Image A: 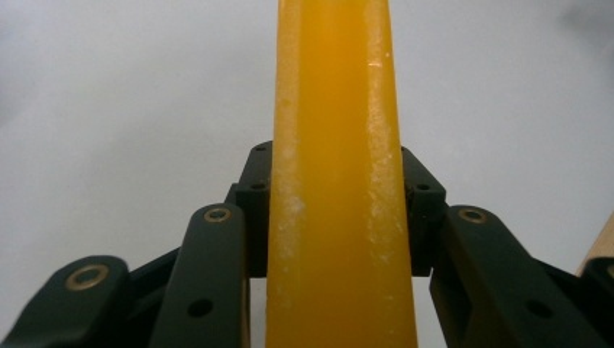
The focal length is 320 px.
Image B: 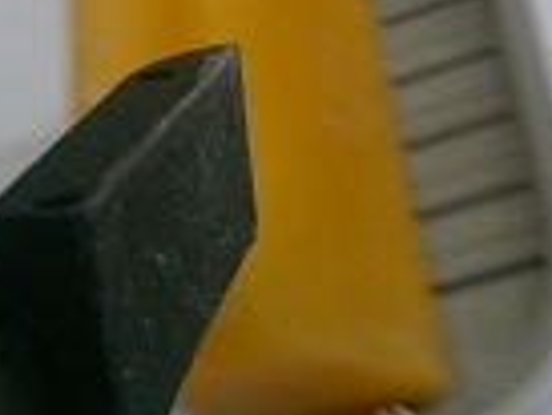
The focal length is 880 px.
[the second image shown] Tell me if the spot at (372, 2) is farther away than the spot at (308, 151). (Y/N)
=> Y
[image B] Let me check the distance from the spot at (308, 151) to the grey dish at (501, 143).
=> 50 mm
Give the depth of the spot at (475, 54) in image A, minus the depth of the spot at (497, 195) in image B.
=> 51 mm
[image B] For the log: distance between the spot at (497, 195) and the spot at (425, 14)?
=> 50 mm
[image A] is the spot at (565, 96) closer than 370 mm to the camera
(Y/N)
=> Y
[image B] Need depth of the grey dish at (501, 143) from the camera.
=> 187 mm
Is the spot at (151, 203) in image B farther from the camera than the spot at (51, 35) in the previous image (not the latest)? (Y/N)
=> N
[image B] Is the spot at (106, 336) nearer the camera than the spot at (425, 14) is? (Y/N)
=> Y
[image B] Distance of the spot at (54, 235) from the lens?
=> 76 mm
